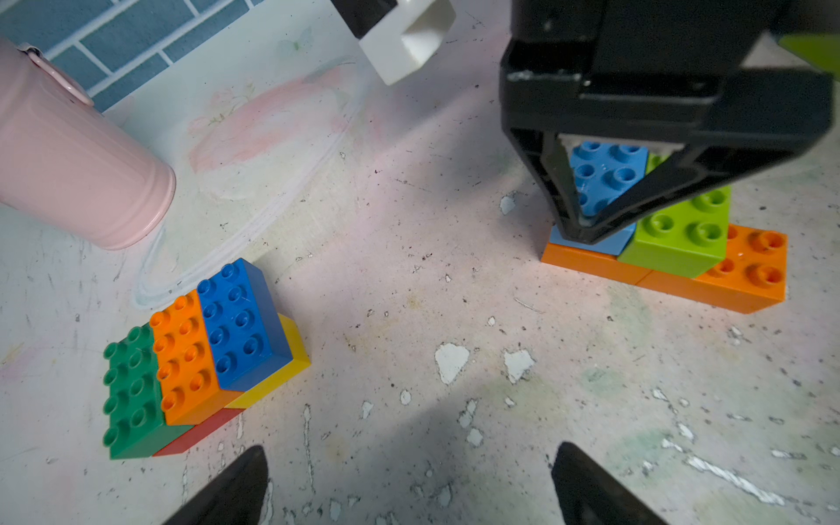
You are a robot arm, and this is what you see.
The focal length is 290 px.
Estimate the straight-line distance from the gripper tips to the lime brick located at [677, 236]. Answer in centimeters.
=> 13.2 centimeters
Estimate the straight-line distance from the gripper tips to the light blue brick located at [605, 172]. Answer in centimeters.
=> 13.5 centimeters
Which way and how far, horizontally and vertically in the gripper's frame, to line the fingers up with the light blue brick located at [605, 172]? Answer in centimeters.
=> 8.7 centimeters to the right and 6.9 centimeters up
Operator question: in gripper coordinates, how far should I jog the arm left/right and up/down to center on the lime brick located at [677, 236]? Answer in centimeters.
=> 11.0 centimeters to the right and 4.8 centimeters up
